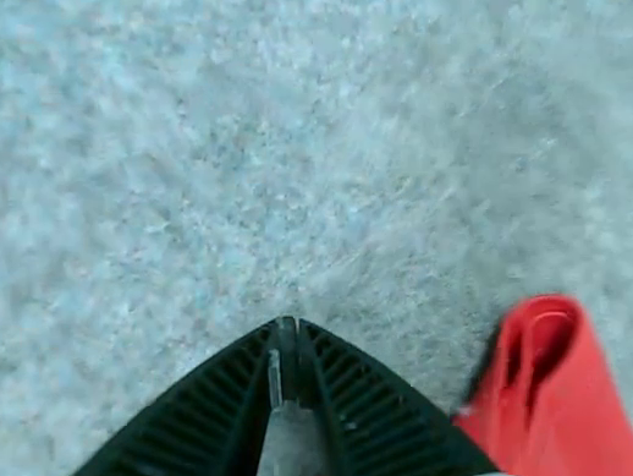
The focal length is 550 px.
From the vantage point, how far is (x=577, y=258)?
0.473 ft

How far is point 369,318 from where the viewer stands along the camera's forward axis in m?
0.13

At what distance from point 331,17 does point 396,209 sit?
4.5cm

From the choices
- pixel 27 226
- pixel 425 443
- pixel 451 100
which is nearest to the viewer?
pixel 425 443

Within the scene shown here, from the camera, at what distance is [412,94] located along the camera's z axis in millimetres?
128

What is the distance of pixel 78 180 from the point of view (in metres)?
0.11

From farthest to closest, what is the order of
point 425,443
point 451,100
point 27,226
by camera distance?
point 451,100, point 27,226, point 425,443

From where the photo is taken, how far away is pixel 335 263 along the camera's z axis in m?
0.13

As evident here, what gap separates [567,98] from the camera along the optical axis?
5.44 inches

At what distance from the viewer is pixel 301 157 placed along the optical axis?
12.3cm

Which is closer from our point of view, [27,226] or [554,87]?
[27,226]

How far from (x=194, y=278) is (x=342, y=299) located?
0.03 metres

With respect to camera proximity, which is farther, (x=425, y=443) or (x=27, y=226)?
(x=27, y=226)

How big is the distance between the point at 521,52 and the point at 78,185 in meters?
0.10

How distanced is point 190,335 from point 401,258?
0.05m

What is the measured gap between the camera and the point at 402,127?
12.8 centimetres

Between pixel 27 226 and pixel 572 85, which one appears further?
pixel 572 85

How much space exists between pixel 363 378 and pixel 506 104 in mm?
75

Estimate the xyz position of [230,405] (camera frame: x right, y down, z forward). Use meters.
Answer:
(-0.015, 0.030, 0.100)

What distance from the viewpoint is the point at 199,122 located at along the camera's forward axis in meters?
0.12

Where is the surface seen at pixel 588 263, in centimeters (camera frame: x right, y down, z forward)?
(7.1, 0.7, 14.5)

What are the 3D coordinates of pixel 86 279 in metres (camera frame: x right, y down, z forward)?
(-0.047, 0.009, 0.114)

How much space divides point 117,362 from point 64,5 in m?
0.07
